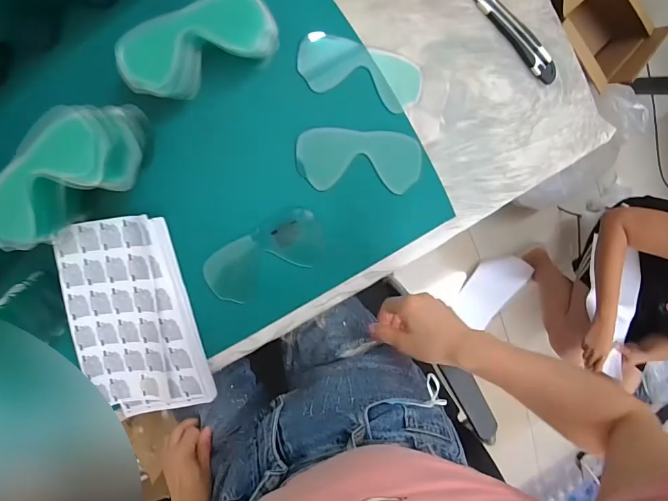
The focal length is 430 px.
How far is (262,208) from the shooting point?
1.682ft

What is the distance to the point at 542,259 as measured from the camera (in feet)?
4.511

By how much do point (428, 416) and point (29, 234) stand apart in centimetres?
43.7

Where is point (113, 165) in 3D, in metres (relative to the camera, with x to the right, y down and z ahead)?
(-0.198, -0.084, 0.350)

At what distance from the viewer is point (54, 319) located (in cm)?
45.2

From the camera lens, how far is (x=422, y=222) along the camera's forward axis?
1.802ft

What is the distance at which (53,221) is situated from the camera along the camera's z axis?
1.185ft

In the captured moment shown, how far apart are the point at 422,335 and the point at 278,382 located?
339mm

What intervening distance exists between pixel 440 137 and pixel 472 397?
0.465 m

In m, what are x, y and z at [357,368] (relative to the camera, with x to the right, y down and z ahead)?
(0.031, 0.137, 0.490)

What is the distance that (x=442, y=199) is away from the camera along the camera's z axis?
21.29 inches

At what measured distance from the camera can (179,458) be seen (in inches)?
18.51

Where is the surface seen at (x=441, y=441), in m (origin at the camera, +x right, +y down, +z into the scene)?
(0.113, 0.180, 0.378)

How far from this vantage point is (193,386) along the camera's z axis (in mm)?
523

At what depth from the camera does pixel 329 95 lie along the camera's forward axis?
0.489 meters
